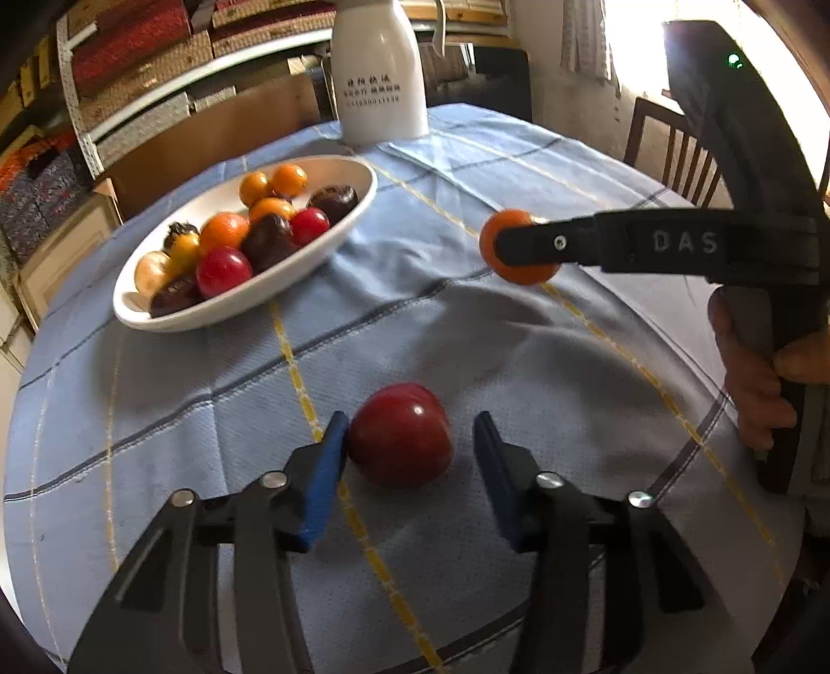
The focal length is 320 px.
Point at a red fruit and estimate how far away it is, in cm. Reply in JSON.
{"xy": [399, 440], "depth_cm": 10.0}
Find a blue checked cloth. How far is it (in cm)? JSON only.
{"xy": [595, 370], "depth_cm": 14.3}
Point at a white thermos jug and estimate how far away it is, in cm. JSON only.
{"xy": [382, 87], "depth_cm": 33.5}
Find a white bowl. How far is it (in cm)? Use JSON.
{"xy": [332, 169], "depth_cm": 28.5}
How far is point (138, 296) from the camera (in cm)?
18.9
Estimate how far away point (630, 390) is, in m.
0.132
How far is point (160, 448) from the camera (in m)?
0.134
